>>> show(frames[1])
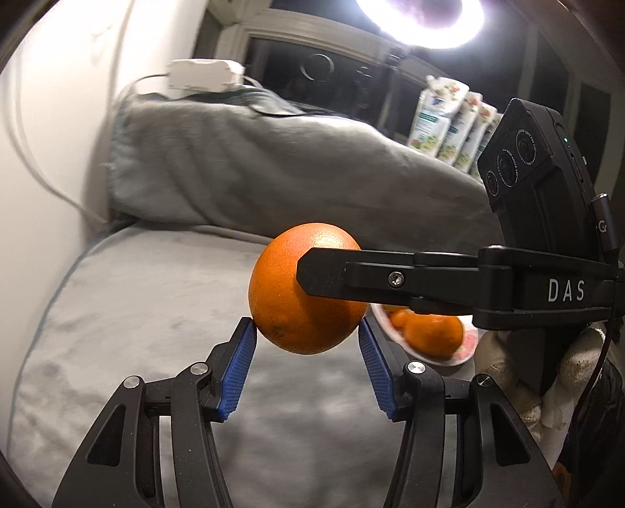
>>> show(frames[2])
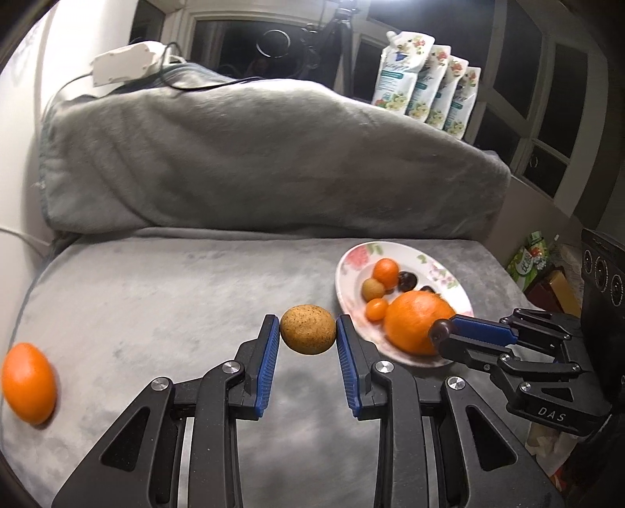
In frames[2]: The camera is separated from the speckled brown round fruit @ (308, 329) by 11 cm.
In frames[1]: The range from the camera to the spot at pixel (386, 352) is 9 cm.
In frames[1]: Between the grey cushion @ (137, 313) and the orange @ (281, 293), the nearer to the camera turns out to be the orange.
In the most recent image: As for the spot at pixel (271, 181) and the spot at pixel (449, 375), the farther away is the spot at pixel (271, 181).
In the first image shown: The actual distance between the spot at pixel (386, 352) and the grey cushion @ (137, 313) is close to 25 cm.
